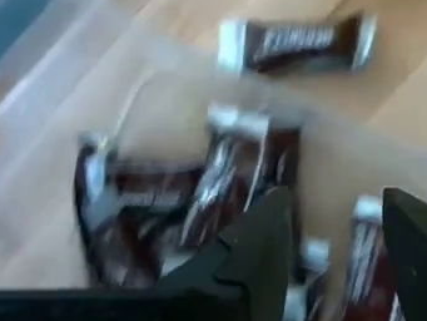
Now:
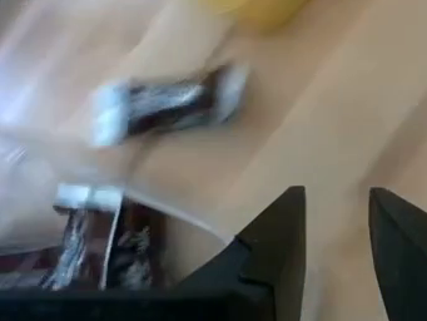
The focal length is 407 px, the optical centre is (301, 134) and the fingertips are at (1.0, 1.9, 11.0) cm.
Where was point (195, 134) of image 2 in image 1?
[323, 77]
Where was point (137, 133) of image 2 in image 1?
[263, 70]
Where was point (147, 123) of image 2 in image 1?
[278, 60]
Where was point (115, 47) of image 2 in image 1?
out of view
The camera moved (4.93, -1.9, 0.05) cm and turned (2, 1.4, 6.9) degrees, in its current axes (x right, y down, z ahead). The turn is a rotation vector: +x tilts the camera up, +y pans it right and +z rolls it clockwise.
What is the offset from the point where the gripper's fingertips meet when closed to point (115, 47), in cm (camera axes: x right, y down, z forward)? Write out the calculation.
Same point in image 1: out of view, so can't triangulate
Estimated depth: about 20.5 cm
Right of the camera = (x - centre x) * depth / focal length = (115 - 301) * 20.5 / 407 = -9.4 cm
Down from the camera = (y - centre y) * depth / focal length = (47 - 134) * 20.5 / 407 = -4.4 cm
From the fingertips = (right, down, depth) - fingertips = (-9.4, -4.4, 20.5) - (1.0, 1.9, 11.0) = (-10.4, -6.3, 9.5) cm
If I closed now, would that point be between the fingertips? no
